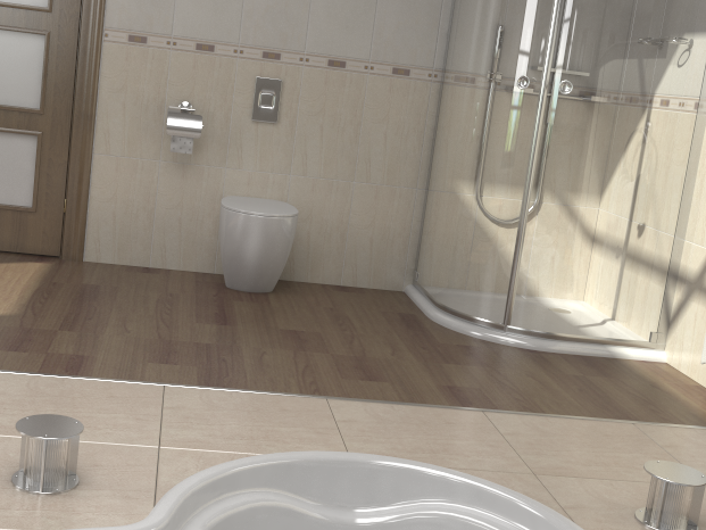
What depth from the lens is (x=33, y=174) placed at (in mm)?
4530

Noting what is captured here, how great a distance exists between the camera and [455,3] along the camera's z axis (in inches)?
180

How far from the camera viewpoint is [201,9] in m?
4.47

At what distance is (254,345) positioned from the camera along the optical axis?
361 cm

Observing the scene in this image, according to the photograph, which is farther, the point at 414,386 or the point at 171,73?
the point at 171,73

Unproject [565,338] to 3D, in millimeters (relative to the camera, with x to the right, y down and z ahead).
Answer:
(854, 294, 4117)

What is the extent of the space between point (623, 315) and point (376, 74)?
155 cm

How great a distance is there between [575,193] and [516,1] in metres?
0.79

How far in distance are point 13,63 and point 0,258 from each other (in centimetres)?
88

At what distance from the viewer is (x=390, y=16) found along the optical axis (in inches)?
182

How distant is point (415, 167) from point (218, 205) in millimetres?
943

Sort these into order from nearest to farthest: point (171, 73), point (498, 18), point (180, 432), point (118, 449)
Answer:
point (118, 449) → point (180, 432) → point (498, 18) → point (171, 73)

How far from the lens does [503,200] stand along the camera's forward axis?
161 inches

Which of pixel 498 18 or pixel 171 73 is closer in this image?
pixel 498 18

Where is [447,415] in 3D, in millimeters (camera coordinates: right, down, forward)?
(288, 461, 3127)

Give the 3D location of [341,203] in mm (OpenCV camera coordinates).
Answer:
(-55, -293, 4749)

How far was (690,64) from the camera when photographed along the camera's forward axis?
3.97m

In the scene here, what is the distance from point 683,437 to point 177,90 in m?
2.61

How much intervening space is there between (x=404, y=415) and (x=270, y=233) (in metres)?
1.39

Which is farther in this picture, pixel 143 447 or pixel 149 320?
pixel 149 320

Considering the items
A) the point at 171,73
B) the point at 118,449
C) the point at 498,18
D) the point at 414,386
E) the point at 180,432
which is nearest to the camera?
the point at 118,449

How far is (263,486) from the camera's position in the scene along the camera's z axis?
2.53 m

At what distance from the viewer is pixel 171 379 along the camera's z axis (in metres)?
3.11
